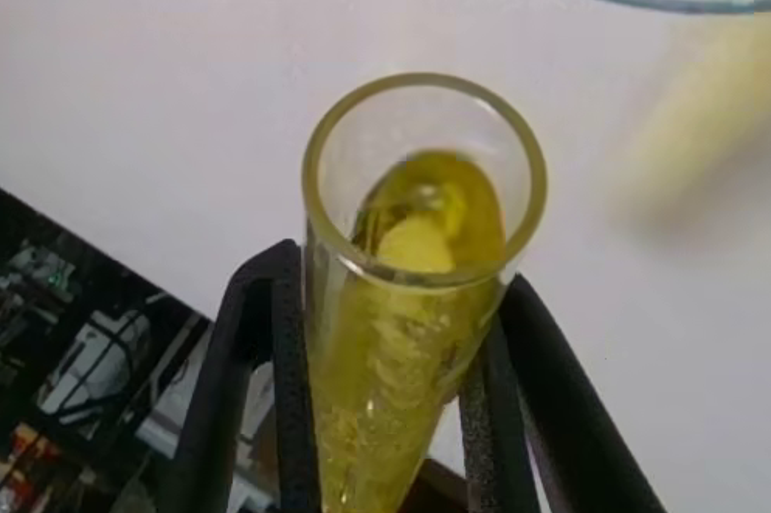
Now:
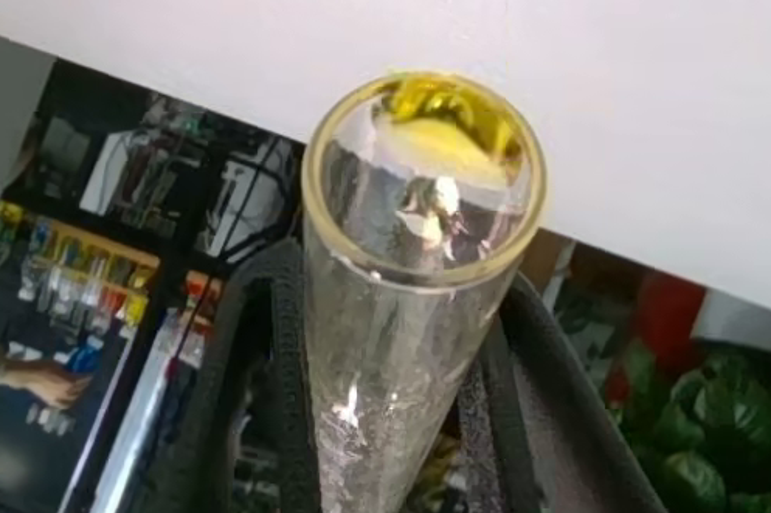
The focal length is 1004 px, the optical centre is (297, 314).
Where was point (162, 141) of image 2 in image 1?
[21, 288]
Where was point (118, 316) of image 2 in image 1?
out of view
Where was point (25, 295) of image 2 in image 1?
out of view
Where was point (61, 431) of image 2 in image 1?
out of view
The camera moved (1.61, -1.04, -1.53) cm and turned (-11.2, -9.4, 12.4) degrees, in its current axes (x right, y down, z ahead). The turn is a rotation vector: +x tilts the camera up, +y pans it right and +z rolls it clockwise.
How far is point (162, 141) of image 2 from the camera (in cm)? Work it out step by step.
Match in image 1: (21, 288)
Lens distortion: small
With the camera's turn undone = (21, 288) rotated by (11.2, 9.4, -12.4) degrees = (167, 135)
Parallax in y = 135 − 141 = -6 px, too small to triangulate
Depth ≈ 295.7 cm
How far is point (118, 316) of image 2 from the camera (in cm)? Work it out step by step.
Match in image 1: out of view, so can't triangulate
Depth ≈ 249.1 cm
